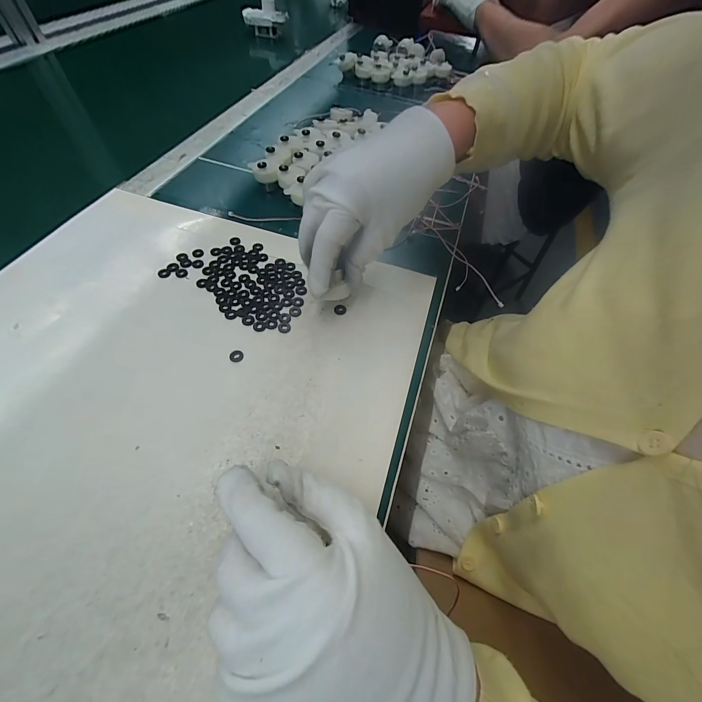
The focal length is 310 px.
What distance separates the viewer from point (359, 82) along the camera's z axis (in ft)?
1.805

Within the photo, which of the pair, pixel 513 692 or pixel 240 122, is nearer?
pixel 513 692

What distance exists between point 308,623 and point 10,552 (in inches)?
7.28

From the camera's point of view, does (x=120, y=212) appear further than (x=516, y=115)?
Yes

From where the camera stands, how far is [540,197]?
0.794m

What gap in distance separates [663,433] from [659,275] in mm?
81

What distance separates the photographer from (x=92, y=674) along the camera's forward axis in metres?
0.156

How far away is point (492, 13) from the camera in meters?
0.577

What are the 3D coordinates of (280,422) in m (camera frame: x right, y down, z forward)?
(-0.052, 0.052, 0.230)

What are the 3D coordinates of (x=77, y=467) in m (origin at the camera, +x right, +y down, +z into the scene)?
(-0.179, 0.076, 0.205)

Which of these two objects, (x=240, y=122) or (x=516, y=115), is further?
(x=240, y=122)

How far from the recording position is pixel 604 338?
0.588 ft

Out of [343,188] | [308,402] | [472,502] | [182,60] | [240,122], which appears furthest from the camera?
[182,60]

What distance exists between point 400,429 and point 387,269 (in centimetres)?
16.5

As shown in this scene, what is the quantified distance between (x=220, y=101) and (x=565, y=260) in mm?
1200

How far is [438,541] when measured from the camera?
31.0 centimetres

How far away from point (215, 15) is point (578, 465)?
3.117 feet

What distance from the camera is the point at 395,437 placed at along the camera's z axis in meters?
0.231

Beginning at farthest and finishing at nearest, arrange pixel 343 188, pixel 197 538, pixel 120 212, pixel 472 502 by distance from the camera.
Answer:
1. pixel 120 212
2. pixel 472 502
3. pixel 343 188
4. pixel 197 538

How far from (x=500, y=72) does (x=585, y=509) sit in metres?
0.326

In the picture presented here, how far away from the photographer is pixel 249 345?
26.1cm

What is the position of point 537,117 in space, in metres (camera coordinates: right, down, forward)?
(0.155, -0.194, 0.261)

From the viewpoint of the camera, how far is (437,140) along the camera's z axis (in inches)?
8.79
